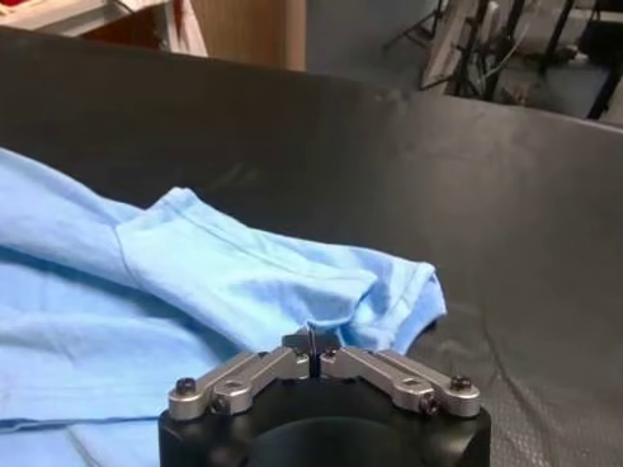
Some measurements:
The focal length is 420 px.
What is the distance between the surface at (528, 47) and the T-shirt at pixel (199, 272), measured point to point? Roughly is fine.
358 cm

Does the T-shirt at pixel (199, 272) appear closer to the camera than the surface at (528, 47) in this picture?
yes

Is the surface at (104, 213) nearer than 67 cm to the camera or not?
yes

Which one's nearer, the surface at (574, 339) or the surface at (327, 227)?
the surface at (574, 339)

